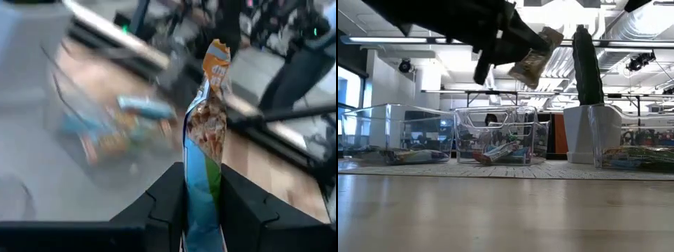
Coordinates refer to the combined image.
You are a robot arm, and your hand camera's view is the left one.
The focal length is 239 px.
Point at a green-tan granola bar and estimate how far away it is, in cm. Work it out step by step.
Position in the image: (208, 132)
Edge pixels: (183, 151), (222, 152)
Size in the image = sqrt((222 - 183)^2 + (152 - 151)^2) = 39 px
Physical size ≈ 1.5 cm
Depth = focal length * physical size / size in the image = 239 * 1.5 / 39 = 9.2 cm
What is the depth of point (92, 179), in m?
0.288
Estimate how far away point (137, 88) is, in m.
0.481
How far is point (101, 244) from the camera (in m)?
0.034
